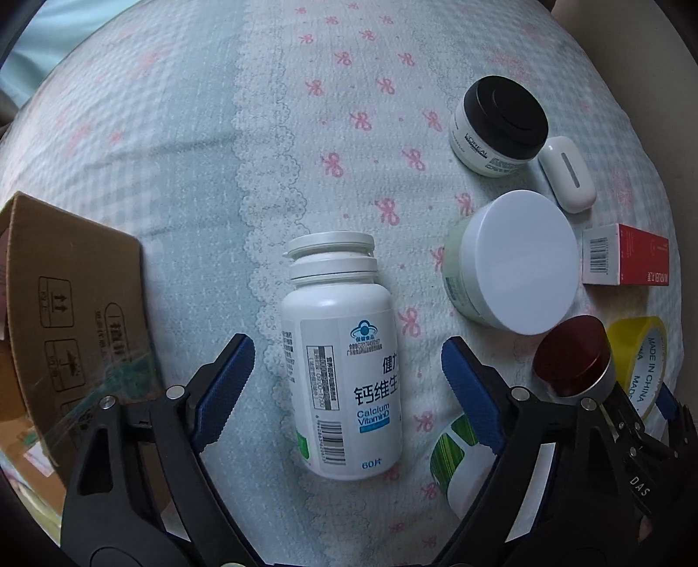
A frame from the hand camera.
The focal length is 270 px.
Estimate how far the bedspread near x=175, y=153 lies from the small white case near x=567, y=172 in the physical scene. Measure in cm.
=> About 24.5 centimeters
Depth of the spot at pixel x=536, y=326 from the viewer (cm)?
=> About 9.0 centimeters
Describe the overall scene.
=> A gripper with two dark jaws tipped in blue reaches over a pale blue patterned cloth decorated with lace and small pink bows. Several bottles, jars and small packages are spread across the cloth, mostly towards the right. An open cardboard box sits at the left edge.
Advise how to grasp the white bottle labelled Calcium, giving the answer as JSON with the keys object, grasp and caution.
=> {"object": "white calcium bottle", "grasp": "close the jaws on opposite sides of the bottle's body, below the cap", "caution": "use moderate force and avoid lifting it by the cap, which might come loose"}
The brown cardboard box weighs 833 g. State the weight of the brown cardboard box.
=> The brown cardboard box weighs 833 g.
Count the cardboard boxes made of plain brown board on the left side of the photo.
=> There is one brown cardboard box on the left.
